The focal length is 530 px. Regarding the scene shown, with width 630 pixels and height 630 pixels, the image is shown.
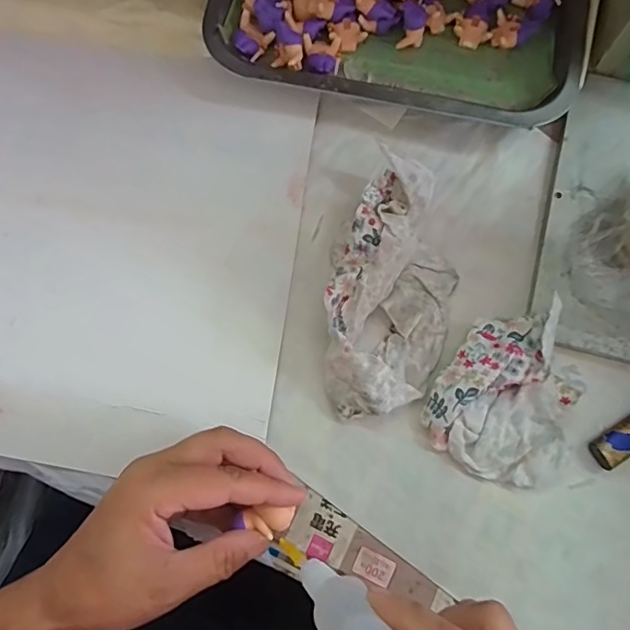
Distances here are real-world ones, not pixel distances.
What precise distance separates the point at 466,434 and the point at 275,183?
21.3cm

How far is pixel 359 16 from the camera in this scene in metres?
0.375

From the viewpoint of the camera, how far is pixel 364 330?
355 millimetres

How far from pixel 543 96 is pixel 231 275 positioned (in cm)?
25.0

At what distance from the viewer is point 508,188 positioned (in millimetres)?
379

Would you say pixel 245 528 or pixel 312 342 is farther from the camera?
pixel 312 342

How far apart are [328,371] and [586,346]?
16.8 centimetres

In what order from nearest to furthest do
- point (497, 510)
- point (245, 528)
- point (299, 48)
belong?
point (245, 528)
point (497, 510)
point (299, 48)

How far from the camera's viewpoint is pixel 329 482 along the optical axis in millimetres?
335

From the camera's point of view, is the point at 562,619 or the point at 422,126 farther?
the point at 422,126

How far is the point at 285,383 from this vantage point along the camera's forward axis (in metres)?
0.345

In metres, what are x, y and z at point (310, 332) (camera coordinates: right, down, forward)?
(-0.003, 0.012, 0.354)

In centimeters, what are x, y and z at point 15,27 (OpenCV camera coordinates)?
(-22.4, -21.5, 39.6)

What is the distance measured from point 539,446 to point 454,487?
0.190 ft

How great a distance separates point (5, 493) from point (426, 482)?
1.969 feet

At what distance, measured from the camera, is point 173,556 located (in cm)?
27.0

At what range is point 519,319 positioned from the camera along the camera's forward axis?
0.343 meters

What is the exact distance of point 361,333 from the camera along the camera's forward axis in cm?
35.3

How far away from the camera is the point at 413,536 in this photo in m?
0.325

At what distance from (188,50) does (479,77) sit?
214mm

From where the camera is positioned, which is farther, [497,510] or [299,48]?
[299,48]

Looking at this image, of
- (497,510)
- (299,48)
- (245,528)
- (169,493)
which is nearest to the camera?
(169,493)

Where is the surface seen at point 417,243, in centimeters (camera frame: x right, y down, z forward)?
(6.9, -4.8, 35.5)
